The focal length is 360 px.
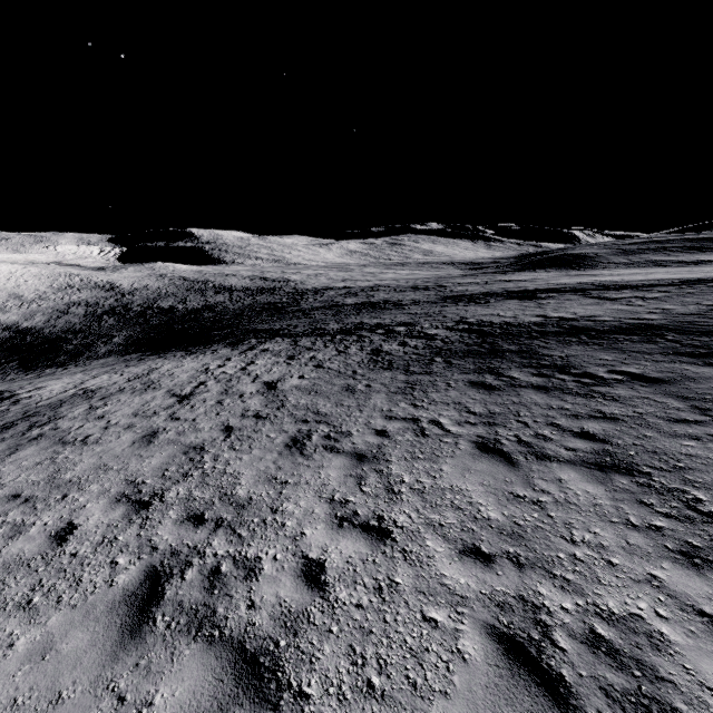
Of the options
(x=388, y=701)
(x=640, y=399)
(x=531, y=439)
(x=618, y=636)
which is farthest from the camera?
(x=640, y=399)

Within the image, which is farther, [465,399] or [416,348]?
[416,348]

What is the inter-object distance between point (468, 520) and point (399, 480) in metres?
1.45

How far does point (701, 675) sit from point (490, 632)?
5.29 feet

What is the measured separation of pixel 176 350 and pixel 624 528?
119ft

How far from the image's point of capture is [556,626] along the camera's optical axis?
135 inches

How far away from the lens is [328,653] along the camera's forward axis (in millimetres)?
3338

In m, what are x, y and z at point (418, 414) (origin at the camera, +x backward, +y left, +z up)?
(-9.08, -1.57, -1.49)

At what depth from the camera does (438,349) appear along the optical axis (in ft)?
53.2

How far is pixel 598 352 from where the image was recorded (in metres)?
12.1

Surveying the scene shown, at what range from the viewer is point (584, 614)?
3518mm

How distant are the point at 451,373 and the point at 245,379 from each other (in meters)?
8.49

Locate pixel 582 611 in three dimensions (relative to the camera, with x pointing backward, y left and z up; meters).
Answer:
(-3.55, -2.25, -2.54)

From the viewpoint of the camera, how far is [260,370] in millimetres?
16625

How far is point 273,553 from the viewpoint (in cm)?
469

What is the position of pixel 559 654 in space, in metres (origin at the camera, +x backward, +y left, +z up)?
(-3.17, -1.81, -2.65)

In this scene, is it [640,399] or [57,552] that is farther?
[640,399]

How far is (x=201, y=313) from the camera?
204ft

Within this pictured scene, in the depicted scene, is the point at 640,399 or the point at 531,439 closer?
the point at 531,439

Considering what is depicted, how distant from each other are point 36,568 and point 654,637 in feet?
23.5

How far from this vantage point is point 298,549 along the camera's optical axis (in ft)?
15.5

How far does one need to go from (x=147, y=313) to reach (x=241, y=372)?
6351 cm

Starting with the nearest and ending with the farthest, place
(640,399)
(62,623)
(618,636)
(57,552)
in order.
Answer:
(618,636), (62,623), (57,552), (640,399)
